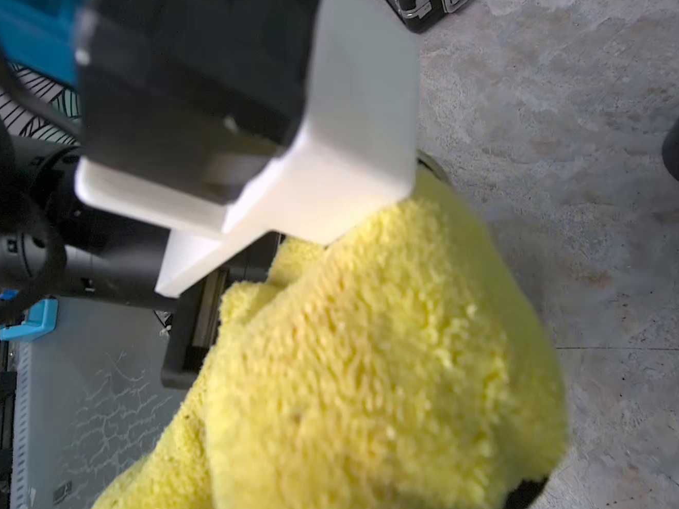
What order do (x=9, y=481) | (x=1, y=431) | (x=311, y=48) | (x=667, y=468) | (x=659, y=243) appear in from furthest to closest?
(x=1, y=431) > (x=9, y=481) > (x=659, y=243) > (x=667, y=468) > (x=311, y=48)

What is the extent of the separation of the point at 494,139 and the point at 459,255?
1.079ft

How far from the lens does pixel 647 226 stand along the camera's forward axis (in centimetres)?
28.0

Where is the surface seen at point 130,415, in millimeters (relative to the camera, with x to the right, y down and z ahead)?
(-275, 197, 442)

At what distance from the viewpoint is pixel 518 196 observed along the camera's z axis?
0.320 metres

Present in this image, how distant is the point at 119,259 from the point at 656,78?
1.325 feet

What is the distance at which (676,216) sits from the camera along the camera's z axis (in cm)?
27.4

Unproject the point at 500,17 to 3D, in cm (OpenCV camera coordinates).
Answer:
(16.5, -23.1, 36.6)

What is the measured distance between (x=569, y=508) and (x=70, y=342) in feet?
2.153

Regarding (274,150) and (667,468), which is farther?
(667,468)

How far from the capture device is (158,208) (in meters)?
0.058

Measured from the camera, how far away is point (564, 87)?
0.326m

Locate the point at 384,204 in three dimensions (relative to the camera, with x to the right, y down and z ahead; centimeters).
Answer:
(0.6, -0.7, 5.2)

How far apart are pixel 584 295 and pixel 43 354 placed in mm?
764

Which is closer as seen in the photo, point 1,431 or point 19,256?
point 19,256

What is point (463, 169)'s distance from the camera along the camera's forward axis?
346 mm

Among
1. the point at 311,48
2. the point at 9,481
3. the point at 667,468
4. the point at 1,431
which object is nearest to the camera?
the point at 311,48

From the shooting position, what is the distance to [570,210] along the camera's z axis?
0.302m

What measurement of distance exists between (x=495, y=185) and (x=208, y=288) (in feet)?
0.974

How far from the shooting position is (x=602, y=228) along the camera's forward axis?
0.290 metres

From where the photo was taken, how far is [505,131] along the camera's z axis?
0.338 metres

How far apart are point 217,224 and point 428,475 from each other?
0.164ft
